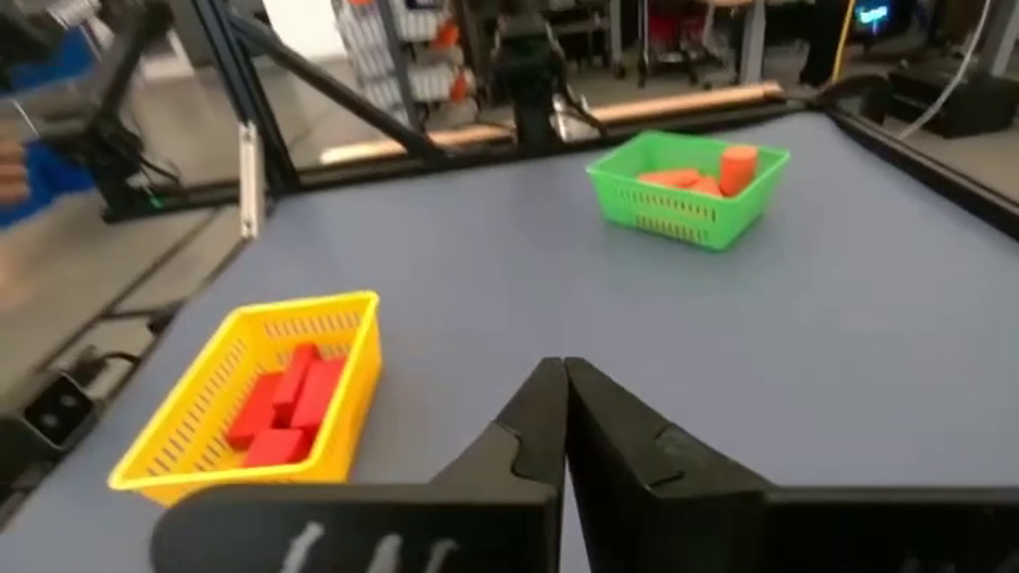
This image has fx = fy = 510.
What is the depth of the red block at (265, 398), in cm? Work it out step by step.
Physical size ≈ 6.0 cm
Opposite edges: (238, 448), (281, 372)
Apparent size = √((281 − 238)² + (448 − 372)²) = 87 px
Distance = focal length × physical size / apparent size = 510 × 6.0 / 87 = 35.2 cm
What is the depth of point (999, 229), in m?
0.402
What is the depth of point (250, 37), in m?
0.609
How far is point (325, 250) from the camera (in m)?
0.555
